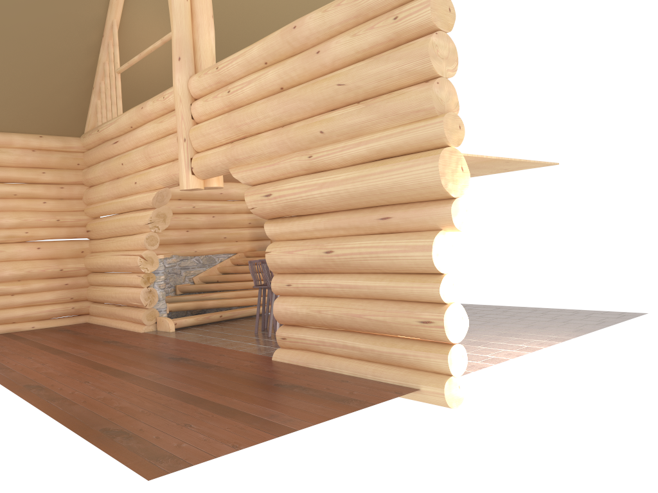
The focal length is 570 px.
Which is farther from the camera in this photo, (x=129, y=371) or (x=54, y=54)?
(x=54, y=54)

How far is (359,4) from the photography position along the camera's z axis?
21.2 ft

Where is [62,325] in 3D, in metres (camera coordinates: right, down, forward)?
(-6.15, 1.81, 13.13)

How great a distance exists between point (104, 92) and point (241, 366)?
8311 millimetres

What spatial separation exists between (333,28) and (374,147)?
5.50 ft

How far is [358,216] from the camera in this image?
669cm

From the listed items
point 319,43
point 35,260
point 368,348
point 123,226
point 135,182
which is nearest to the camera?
point 368,348

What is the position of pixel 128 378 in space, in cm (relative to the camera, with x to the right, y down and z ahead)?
(-254, 167, 720)

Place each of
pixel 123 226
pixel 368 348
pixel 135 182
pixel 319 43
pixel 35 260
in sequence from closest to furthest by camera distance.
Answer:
pixel 368 348, pixel 319 43, pixel 135 182, pixel 123 226, pixel 35 260

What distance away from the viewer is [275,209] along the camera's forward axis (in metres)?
7.73

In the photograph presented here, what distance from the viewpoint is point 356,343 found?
6.69 meters

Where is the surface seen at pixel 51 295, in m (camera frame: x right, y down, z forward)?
(-6.35, 1.12, 13.02)

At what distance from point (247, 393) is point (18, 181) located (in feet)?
30.8

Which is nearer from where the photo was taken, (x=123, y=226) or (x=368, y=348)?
(x=368, y=348)

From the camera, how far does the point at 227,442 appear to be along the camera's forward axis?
4611mm

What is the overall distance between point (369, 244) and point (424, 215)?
79cm

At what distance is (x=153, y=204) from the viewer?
10.8 meters

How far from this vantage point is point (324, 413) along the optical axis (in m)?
5.26

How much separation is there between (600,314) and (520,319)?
1.42 metres

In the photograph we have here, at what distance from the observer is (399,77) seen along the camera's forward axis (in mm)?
6069

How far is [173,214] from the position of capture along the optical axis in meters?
13.1

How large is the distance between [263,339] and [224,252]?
4759mm

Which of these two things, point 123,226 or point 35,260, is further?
point 35,260
